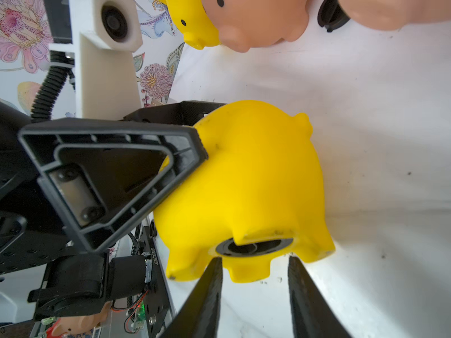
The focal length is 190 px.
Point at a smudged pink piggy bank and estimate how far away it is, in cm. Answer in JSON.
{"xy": [251, 22], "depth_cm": 15.7}
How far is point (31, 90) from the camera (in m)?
0.42
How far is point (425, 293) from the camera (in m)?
0.10
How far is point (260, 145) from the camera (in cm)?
9.3
